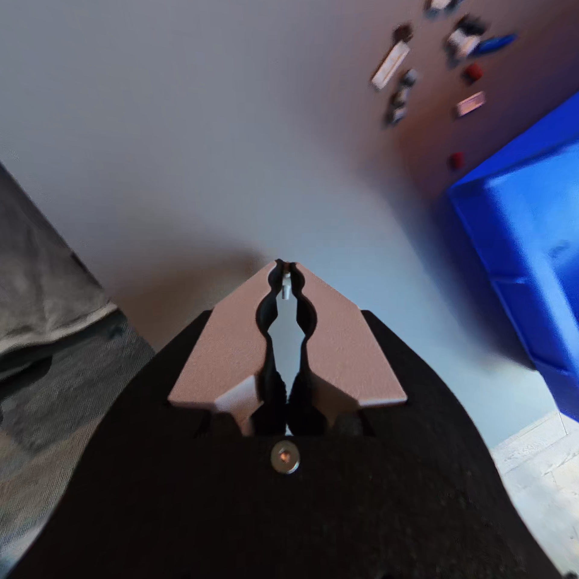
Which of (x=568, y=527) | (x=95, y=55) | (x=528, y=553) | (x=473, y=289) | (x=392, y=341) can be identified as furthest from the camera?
(x=568, y=527)

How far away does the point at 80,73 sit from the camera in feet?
0.432

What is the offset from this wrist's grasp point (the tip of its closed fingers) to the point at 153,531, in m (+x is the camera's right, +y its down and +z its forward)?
(-0.022, 0.055, -0.112)

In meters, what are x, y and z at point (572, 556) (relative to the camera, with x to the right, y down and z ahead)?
(1.703, 1.609, 1.464)

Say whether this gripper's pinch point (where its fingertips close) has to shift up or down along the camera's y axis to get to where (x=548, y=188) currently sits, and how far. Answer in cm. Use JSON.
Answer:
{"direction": "up", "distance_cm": 5.9}

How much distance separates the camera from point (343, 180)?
0.527ft

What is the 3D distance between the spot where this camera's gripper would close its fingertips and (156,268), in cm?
8.6

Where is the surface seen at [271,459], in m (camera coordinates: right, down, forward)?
(-0.004, 0.035, 0.050)

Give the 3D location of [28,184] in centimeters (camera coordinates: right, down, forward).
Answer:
(-15.0, -6.0, 13.9)

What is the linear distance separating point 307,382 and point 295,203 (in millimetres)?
122

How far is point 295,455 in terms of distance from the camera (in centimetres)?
5.1

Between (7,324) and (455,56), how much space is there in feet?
1.684

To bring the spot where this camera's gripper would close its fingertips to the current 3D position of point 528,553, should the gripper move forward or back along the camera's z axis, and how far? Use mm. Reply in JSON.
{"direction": "back", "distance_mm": 111}

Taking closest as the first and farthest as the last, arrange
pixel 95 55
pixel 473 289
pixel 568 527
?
pixel 95 55 → pixel 473 289 → pixel 568 527

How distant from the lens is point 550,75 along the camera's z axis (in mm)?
162

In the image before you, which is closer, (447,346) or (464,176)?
(464,176)

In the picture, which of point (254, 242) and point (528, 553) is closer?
point (528, 553)

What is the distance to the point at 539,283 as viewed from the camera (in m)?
0.136

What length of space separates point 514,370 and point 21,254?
504mm

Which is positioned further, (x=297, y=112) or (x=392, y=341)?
(x=297, y=112)

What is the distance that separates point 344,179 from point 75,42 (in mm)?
164

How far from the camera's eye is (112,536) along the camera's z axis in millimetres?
40

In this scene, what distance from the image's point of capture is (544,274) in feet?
0.443

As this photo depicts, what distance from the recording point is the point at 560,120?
13.1cm

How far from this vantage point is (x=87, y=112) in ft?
0.445

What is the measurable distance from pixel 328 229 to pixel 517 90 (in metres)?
0.155

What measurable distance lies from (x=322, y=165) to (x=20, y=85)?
0.557 feet
